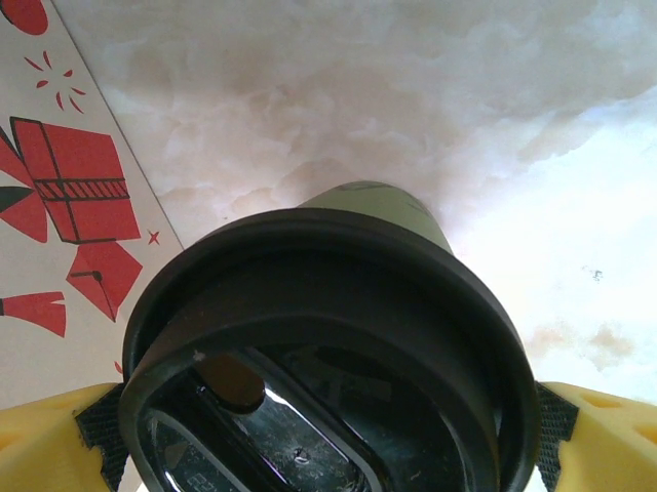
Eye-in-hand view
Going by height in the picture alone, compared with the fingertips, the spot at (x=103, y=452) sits lower.
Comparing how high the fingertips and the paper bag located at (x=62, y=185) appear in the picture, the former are lower.
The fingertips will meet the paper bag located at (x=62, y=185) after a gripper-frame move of 9.7 cm to the left, 3.1 cm up and 7.2 cm forward.
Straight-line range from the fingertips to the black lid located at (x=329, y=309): 3.8 cm.
